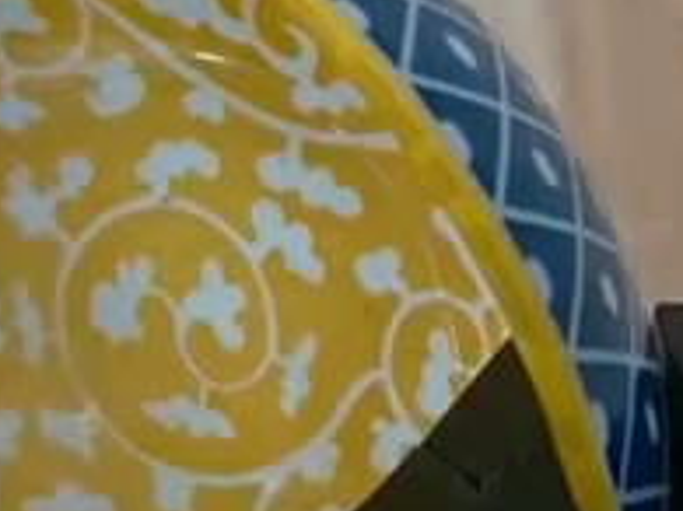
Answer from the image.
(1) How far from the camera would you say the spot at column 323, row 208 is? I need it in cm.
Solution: 13.6 centimetres
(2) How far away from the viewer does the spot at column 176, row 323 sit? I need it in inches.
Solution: 5.8 inches
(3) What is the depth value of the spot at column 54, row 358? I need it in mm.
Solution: 153 millimetres
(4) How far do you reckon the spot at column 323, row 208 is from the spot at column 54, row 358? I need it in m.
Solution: 0.042 metres
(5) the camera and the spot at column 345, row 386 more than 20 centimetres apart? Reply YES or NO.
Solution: NO
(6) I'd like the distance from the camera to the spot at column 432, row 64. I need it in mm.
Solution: 80 millimetres
